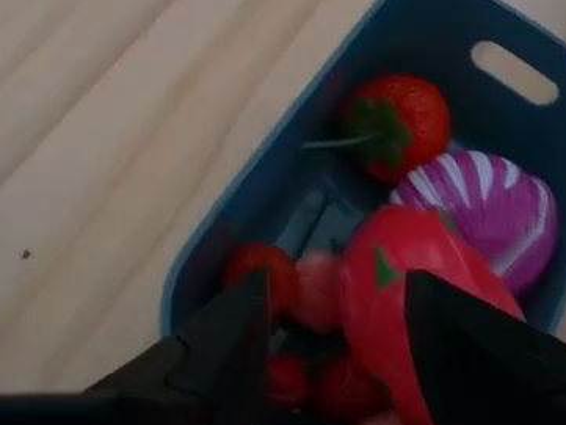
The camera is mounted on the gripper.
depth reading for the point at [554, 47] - 17 cm
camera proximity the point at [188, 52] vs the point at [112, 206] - the point at [112, 206]
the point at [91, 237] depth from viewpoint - 17 cm
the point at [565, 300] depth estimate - 15 cm
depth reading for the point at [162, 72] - 20 cm
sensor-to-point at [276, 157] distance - 14 cm
